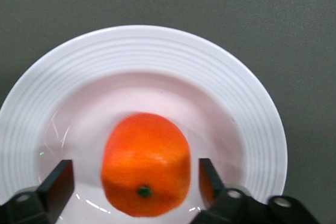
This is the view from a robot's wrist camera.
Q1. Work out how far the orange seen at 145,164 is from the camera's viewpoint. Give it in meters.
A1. 0.135 m

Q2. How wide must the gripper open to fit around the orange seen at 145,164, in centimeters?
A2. 5.5 cm

